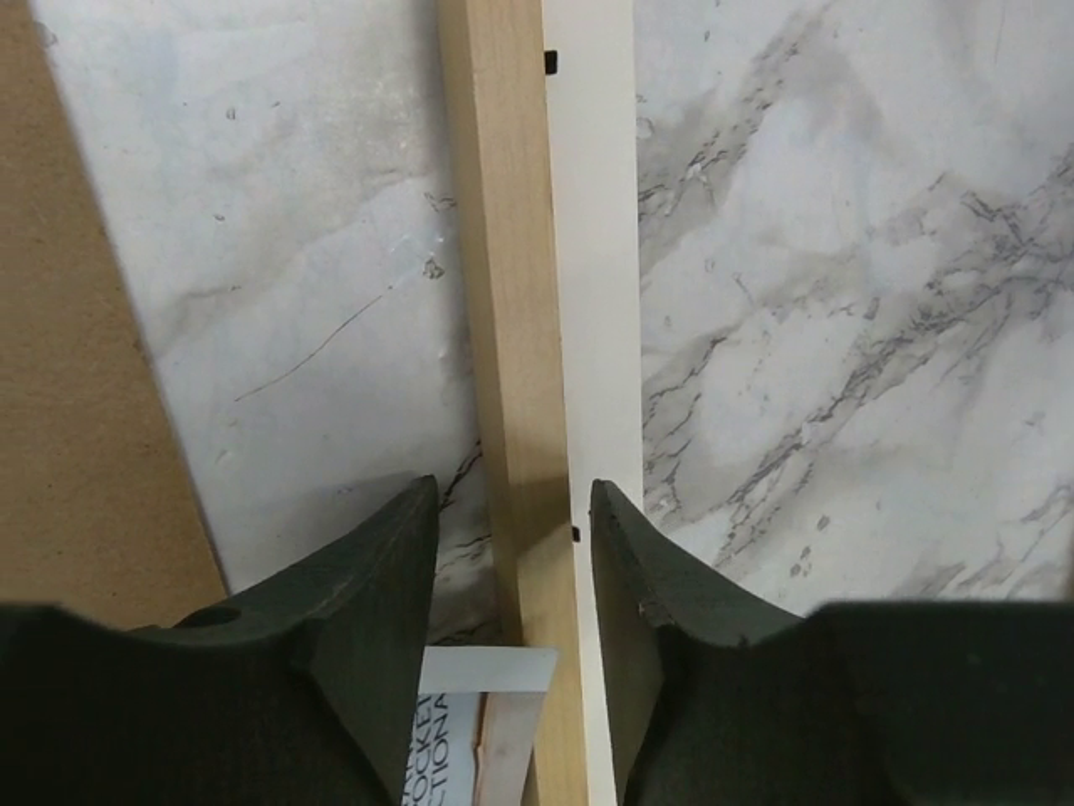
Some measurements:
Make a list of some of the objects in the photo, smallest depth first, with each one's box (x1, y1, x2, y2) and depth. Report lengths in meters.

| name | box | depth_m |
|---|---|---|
| wooden strip | [440, 0, 587, 806] | 0.119 |
| wooden strip | [0, 2, 223, 626] | 0.121 |
| white strip | [544, 0, 643, 806] | 0.145 |
| white strip | [420, 646, 557, 695] | 0.152 |

